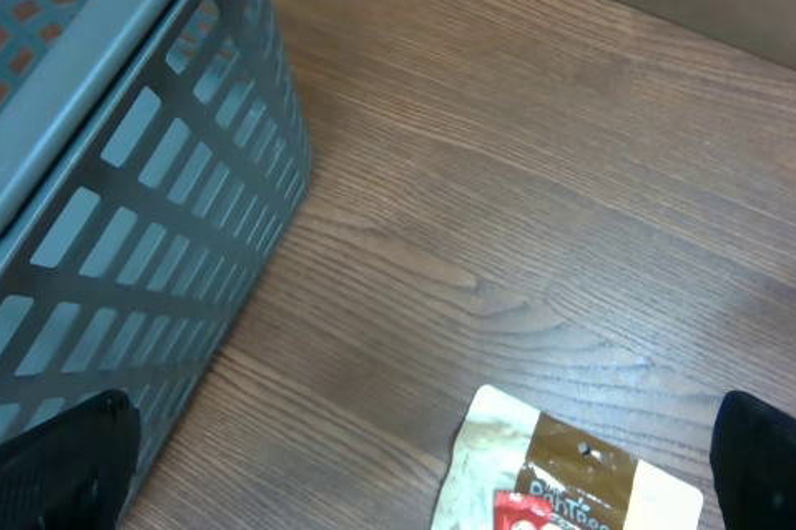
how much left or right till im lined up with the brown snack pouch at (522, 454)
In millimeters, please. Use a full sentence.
The arm's lateral step to align the jaws with the brown snack pouch at (522, 454) is 67 millimeters right.
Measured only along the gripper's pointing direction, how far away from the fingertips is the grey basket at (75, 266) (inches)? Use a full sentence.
Depth-wise, along the approach, the grey basket at (75, 266) lies in front of the fingers by 4 inches.
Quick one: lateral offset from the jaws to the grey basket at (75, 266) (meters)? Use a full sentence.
To line the gripper up with the grey basket at (75, 266), it needs to move 0.12 meters left.
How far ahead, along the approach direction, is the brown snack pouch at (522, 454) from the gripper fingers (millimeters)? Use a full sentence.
The along-axis distance from the fingertips to the brown snack pouch at (522, 454) works out to 177 millimeters.
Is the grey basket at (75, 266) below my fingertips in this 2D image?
No.
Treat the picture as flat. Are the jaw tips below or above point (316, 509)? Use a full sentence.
The jaw tips appear above point (316, 509) in the picture.
